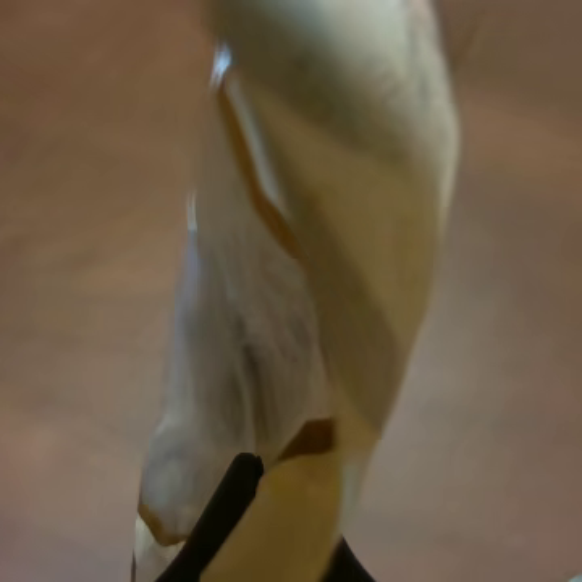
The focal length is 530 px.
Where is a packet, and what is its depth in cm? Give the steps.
Location: (319, 244)
Edges: (185, 278), (425, 310)
Size in pixels = sqrt((425 - 185)^2 + (310 - 278)^2) = 242 px
Physical size: about 18.1 cm
Distance from the camera = focal length * physical size / size in pixels = 530 * 18.1 / 242 = 39.6 cm
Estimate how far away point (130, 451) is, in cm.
36.2
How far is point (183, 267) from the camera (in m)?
0.395
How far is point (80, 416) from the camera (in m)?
0.367
